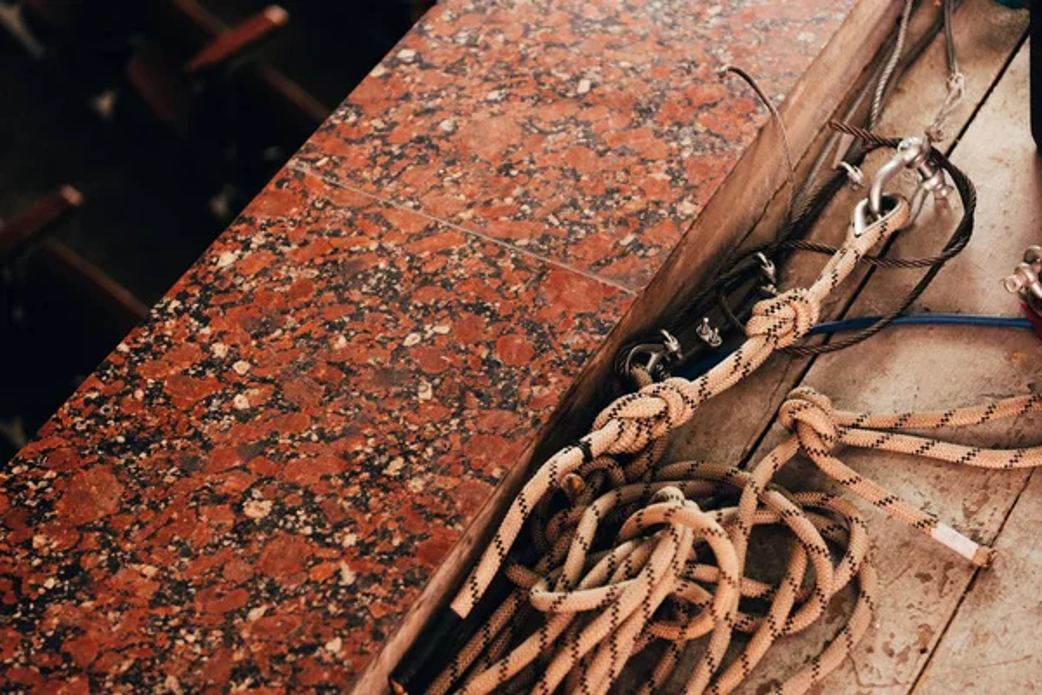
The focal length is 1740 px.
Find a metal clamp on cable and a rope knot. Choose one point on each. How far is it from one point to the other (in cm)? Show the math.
Metal clamp on cable: pixel (910, 162), depth ≈ 176.8 cm
Rope knot: pixel (646, 416), depth ≈ 160.9 cm
Difference in the image plane ≈ 37.5 cm
Depth difference = 176.8 - 160.9 = 15.9 cm
Straight-line distance = sqrt(difference in the image plane^2 + depth difference^2) = sqrt(37.5^2 + 15.9^2) = 40.7 cm
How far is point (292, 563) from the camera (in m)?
1.54
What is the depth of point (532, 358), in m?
1.65
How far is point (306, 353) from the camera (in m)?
1.67
